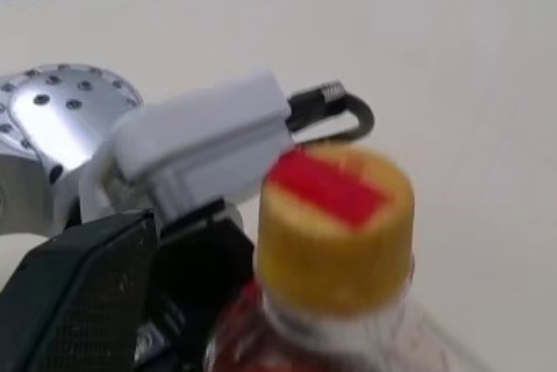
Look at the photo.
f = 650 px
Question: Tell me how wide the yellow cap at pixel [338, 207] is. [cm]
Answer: 2.8

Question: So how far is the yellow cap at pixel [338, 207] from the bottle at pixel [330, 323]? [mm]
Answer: 24

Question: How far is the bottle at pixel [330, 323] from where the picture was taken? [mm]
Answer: 122

